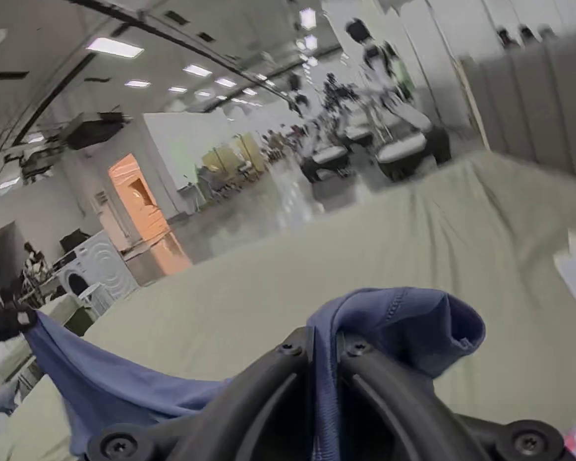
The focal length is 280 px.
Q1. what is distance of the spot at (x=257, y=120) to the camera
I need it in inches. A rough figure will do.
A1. Maybe 310 inches.

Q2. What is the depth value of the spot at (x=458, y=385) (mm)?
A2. 276 millimetres.

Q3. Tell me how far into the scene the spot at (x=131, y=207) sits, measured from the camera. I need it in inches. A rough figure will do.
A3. Around 297 inches.

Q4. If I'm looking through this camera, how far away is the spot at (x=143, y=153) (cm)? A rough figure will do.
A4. 702 centimetres from the camera.

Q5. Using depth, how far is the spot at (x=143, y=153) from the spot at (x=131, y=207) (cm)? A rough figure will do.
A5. Roughly 165 centimetres.

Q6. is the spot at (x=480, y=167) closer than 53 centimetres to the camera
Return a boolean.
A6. False

